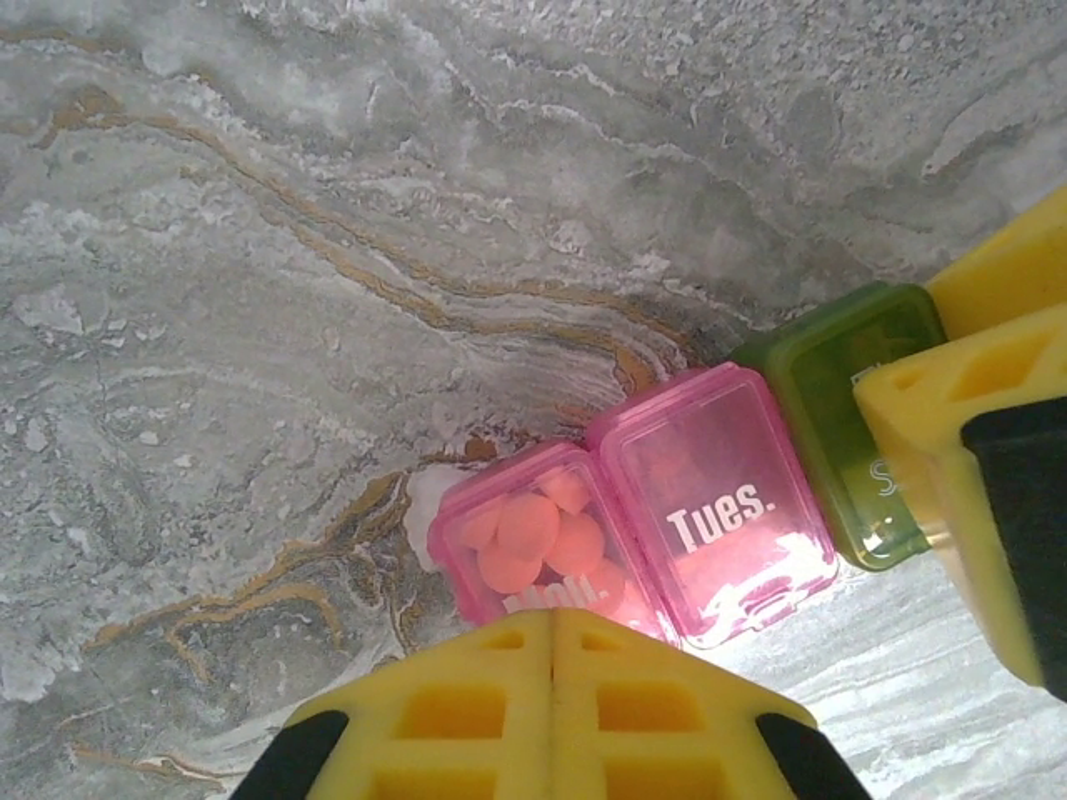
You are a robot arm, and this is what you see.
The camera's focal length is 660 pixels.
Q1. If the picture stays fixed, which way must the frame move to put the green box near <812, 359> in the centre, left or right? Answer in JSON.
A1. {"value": "right"}

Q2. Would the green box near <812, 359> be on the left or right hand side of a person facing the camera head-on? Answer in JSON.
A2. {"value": "left"}

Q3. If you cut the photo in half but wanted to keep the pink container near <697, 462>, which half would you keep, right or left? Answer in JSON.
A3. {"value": "right"}

